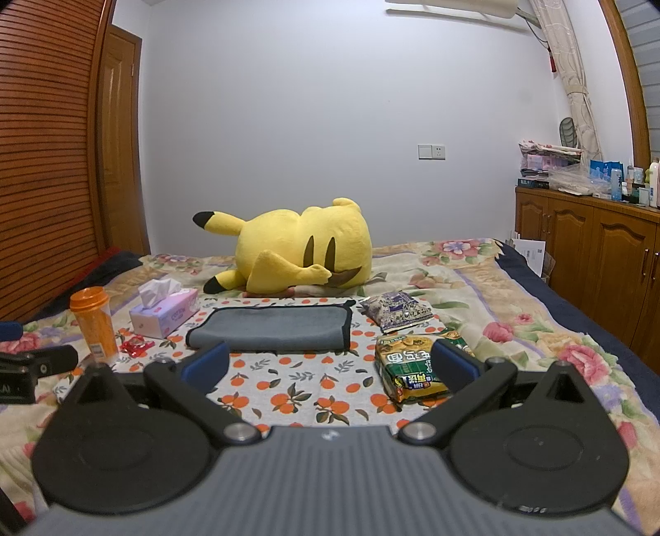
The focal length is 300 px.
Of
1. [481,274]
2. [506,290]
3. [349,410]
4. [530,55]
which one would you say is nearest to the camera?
[349,410]

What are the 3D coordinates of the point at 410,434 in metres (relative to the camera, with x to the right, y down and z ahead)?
(0.016, 0.034, 0.055)

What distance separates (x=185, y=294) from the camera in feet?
2.125

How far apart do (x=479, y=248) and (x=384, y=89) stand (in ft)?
3.978

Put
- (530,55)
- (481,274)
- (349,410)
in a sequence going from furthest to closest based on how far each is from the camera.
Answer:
(530,55) → (481,274) → (349,410)

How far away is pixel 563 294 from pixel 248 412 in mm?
1618

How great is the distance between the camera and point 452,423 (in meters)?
0.058

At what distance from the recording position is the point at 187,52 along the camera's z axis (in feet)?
5.220

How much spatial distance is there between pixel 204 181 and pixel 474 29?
2.163m

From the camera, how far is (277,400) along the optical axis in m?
0.390

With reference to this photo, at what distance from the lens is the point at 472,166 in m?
1.733

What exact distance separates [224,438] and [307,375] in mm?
417

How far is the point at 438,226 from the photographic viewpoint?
1.867 meters

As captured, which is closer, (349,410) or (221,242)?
(349,410)

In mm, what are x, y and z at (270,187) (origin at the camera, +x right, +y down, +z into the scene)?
(-385, -518, 1863)

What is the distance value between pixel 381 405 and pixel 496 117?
6.546ft

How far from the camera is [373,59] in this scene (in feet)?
5.189

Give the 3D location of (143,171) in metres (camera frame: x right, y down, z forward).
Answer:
(-1.390, -0.725, 1.867)

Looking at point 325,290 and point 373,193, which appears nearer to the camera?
point 325,290

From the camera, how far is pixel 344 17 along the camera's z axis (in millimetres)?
1495

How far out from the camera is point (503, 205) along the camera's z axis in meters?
1.784

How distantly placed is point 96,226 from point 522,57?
8.784 feet

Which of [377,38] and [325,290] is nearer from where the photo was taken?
[325,290]
